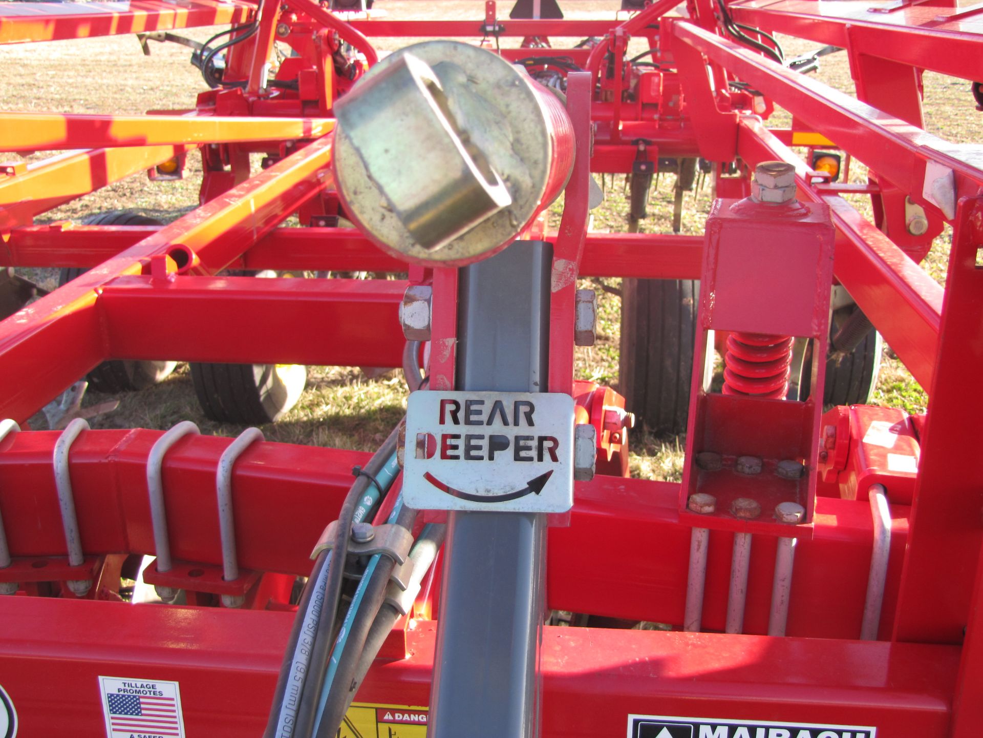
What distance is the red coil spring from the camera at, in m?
1.46 metres
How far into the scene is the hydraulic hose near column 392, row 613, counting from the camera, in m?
1.07 metres
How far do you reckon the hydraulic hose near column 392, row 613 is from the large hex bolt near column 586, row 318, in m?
0.29 metres
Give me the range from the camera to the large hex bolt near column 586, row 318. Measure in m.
1.06 metres
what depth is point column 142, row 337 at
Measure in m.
1.78 metres
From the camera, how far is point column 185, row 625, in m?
1.21 metres
